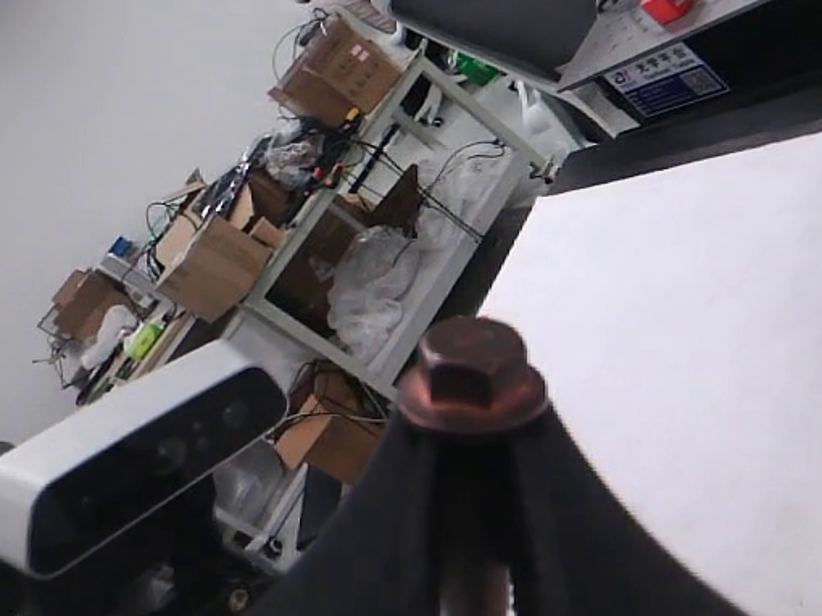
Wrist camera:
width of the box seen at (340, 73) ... 9.3 inches
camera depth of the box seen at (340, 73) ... 83.8 inches
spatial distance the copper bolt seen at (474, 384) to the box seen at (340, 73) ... 82.4 inches
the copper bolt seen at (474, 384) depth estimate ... 4.0 inches
